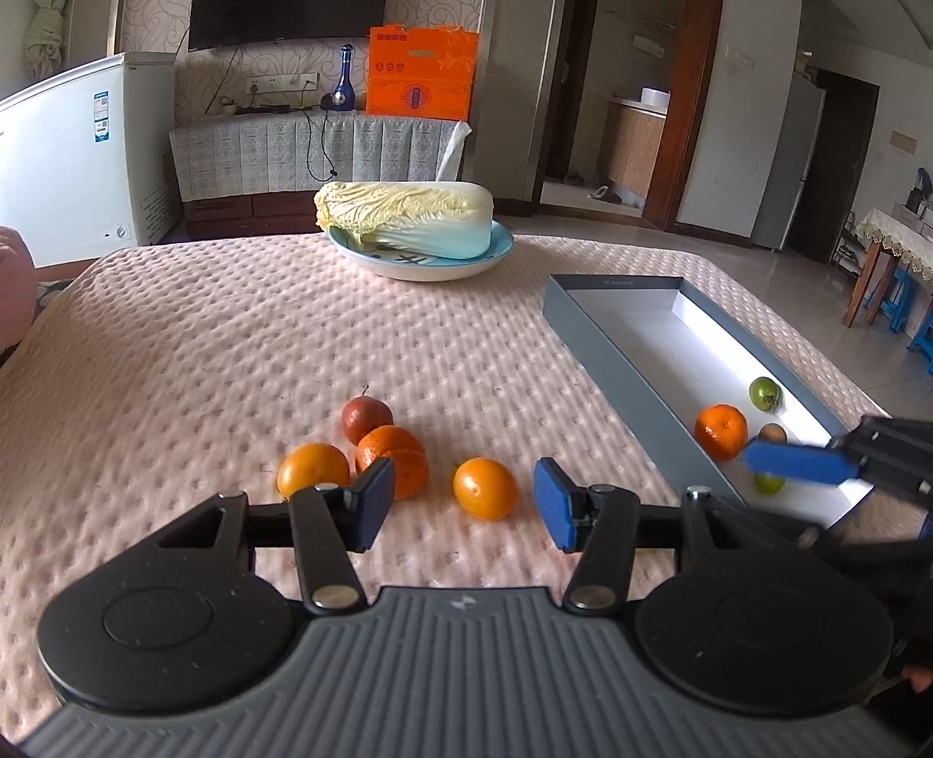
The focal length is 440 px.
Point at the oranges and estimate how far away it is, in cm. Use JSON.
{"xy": [485, 488], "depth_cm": 20.8}
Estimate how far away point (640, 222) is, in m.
2.58
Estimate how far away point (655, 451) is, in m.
0.26
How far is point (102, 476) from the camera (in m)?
0.19
